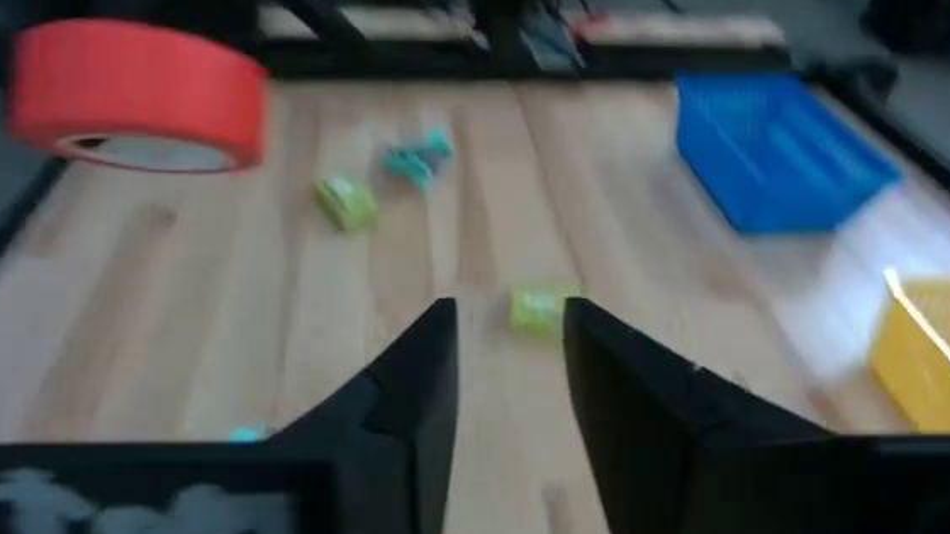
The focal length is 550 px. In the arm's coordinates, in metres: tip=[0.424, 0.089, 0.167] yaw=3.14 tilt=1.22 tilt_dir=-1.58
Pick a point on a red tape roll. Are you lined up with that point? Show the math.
Red tape roll: at (136, 85)
Going straight down, the gripper lands: below the image
Gap right in the image ≈ -0.088 m
Gap up in the image ≈ 0.048 m
Image right, in the arm's axes = (cos(yaw), sin(yaw)) = (cos(3.14), sin(3.14)) = (-1.000, 0.002)
Image up, in the arm's axes = (-sin(yaw), cos(yaw)) = (-0.002, -1.000)
Move = gap right × image right + gap up × image up = -0.088 × (-1.000, 0.002) + 0.048 × (-0.002, -1.000) = (0.088, -0.048) m
New position = tip + move = (0.424, 0.089) + (0.088, -0.048) = (0.512, 0.041) m
Distance to move = √(0.088² + (-0.048)²) = 0.100 m
Lined up (within 0.02 m)? 0.100 ≥ 0.02, so no
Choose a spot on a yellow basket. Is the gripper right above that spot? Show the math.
Yellow basket: at (942, 355)
Going straight down, the gripper lands: below the image
Gap right in the image ≈ 0.225 m
Gap up in the image ≈ 0.097 m
Image right, in the arm's axes = (cos(yaw), sin(yaw)) = (cos(3.14), sin(3.14)) = (-1.000, 0.002)
Image up, in the arm's axes = (-sin(yaw), cos(yaw)) = (-0.002, -1.000)
Move = gap right × image right + gap up × image up = 0.225 × (-1.000, 0.002) + 0.097 × (-0.002, -1.000) = (-0.225, -0.097) m
New position = tip + move = (0.424, 0.089) + (-0.225, -0.097) = (0.199, -0.008) m
Distance to move = √((-0.225)² + (-0.097)²) = 0.245 m
Lined up (within 0.02 m)? 0.245 ≥ 0.02, so no
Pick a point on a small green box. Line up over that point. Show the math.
Small green box: at (346, 200)
Going straight down, the gripper lands: below the image
Gap right in the image ≈ -0.098 m
Gap up in the image ≈ 0.243 m
Image right, in the arm's axes = (cos(yaw), sin(yaw)) = (cos(3.14), sin(3.14)) = (-1.000, 0.002)
Image up, in the arm's axes = (-sin(yaw), cos(yaw)) = (-0.002, -1.000)
Move = gap right × image right + gap up × image up = -0.098 × (-1.000, 0.002) + 0.243 × (-0.002, -1.000) = (0.098, -0.243) m
New position = tip + move = (0.424, 0.089) + (0.098, -0.243) = (0.522, -0.154) m
Distance to move = √(0.098² + (-0.243)²) = 0.262 m
Lined up to begin with (within 0.02 m)? 0.262 ≥ 0.02, so no
